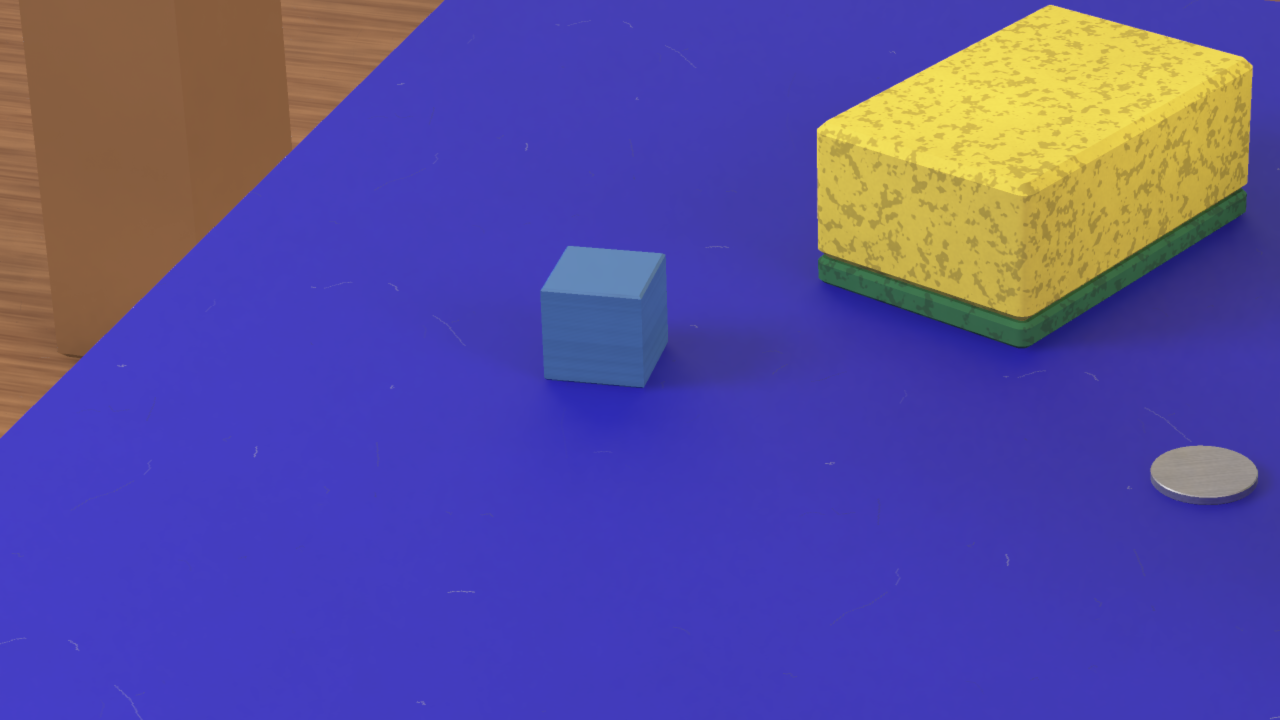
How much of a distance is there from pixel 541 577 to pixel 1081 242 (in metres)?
0.154

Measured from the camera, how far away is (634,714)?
692 mm

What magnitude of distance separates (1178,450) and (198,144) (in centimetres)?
143.1

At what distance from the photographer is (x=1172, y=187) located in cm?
84.1

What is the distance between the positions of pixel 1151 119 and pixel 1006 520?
12.0cm

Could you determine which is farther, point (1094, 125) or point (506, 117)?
point (506, 117)

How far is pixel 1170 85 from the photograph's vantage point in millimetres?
841

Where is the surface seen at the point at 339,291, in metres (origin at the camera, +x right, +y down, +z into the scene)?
(-0.066, -0.015, 0.849)

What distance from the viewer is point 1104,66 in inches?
33.52

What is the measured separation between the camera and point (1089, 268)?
2.702 ft

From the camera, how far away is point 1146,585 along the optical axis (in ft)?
2.384

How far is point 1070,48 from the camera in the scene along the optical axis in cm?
86.1

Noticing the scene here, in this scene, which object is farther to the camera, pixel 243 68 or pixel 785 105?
pixel 243 68

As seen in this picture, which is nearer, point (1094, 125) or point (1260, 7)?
point (1094, 125)

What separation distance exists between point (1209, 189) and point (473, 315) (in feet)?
0.542

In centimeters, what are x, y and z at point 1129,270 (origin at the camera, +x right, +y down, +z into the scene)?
(10.6, -1.9, 83.7)

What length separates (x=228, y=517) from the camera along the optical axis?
0.761 m
